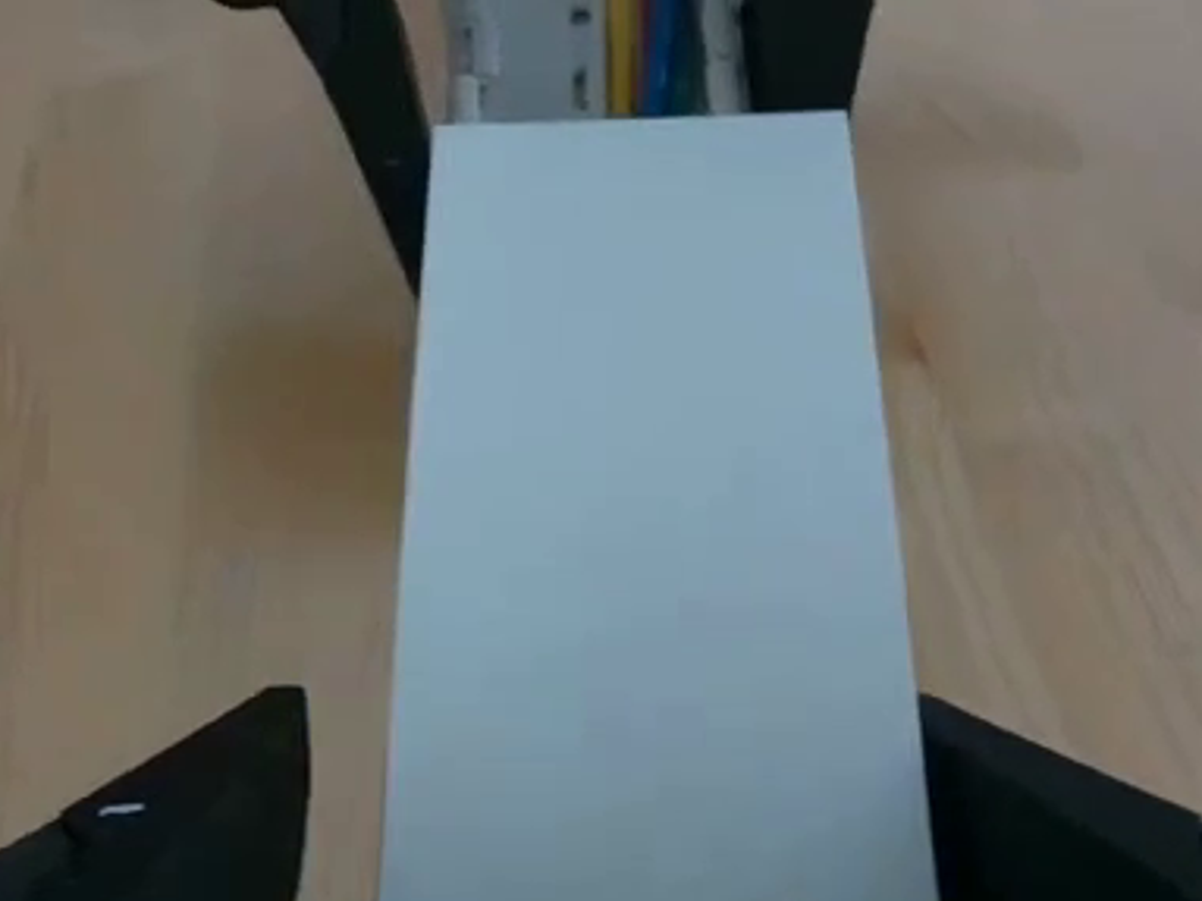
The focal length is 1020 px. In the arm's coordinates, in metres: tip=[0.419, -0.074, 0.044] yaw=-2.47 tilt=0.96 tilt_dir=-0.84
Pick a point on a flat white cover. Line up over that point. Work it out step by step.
Flat white cover: at (654, 560)
Where the gripper would land: (590, 737)
Error right in the picture ≈ 0.006 m
Error up in the picture ≈ 0.006 m
Picture right, in the arm's axes = (cos(yaw), sin(yaw)) = (cos(-2.47), sin(-2.47)) = (-0.783, -0.622)
Picture up, in the arm's axes = (-sin(yaw), cos(yaw)) = (0.622, -0.783)
Move = error right · picture right + error up · picture up = 0.006 · (-0.783, -0.622) + 0.006 · (0.622, -0.783) = (-0.001, -0.008) m
Target = tip + move = (0.419, -0.074) + (-0.001, -0.008) = (0.418, -0.082) m
Length of the move = √((-0.001)² + (-0.008)²) = 0.008 m
Already lined up (within 0.02 m)? 0.008 < 0.02, so yes
